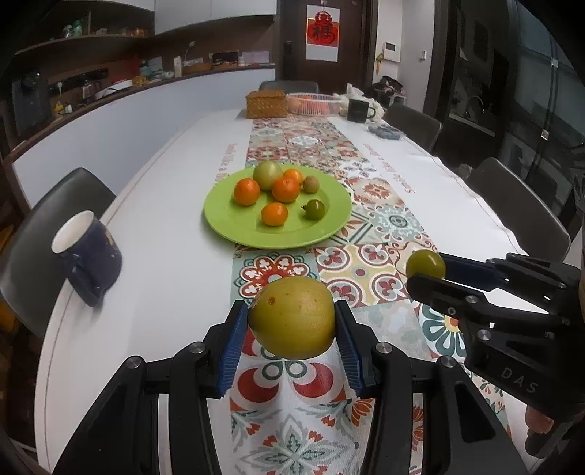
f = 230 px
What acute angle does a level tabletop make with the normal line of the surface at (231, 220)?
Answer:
69 deg
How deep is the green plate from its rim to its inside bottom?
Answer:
16 millimeters
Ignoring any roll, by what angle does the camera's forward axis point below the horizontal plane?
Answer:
43 deg
